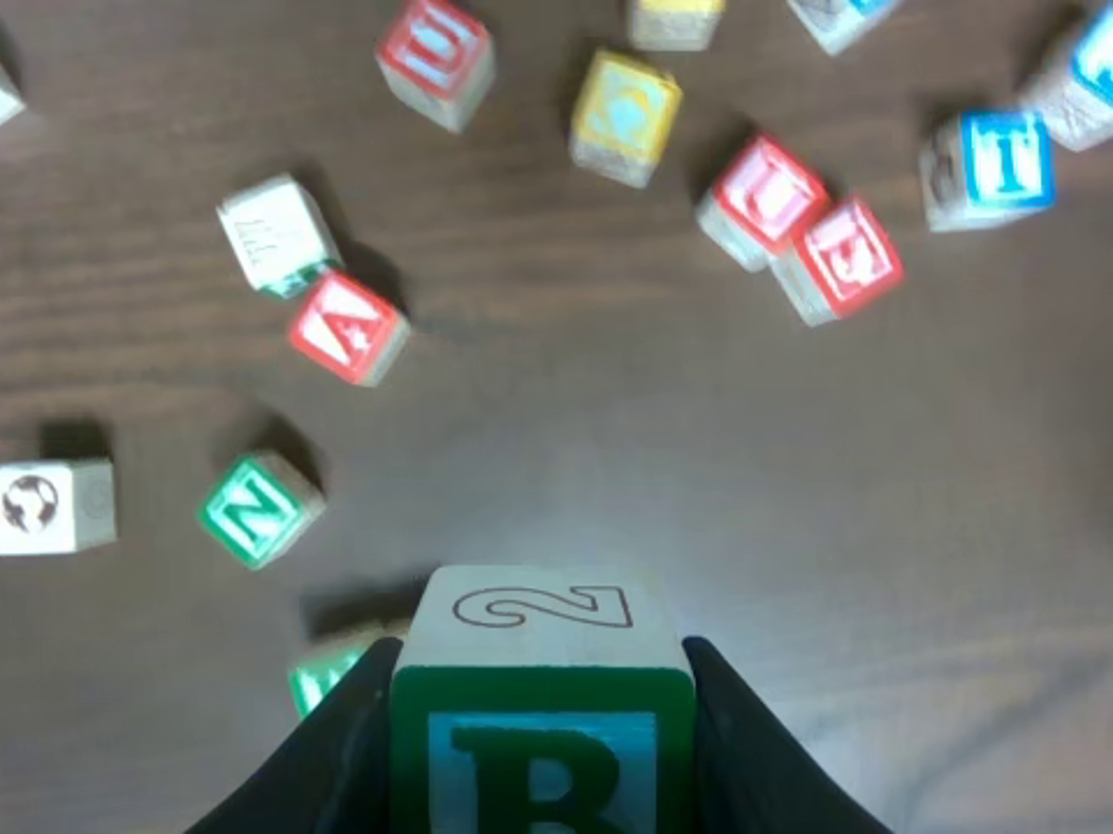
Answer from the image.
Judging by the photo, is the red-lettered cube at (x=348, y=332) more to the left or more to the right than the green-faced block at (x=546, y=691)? Left.
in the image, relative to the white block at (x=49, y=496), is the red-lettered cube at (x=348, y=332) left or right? Right.
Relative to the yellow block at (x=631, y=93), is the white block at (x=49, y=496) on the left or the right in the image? Left.
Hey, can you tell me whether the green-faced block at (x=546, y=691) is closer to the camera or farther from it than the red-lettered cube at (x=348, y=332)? Closer.
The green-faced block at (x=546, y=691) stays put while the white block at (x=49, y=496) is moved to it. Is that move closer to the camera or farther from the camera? Closer.
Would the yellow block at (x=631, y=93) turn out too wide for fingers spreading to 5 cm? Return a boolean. False
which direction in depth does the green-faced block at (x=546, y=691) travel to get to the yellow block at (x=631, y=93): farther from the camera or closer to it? Farther.
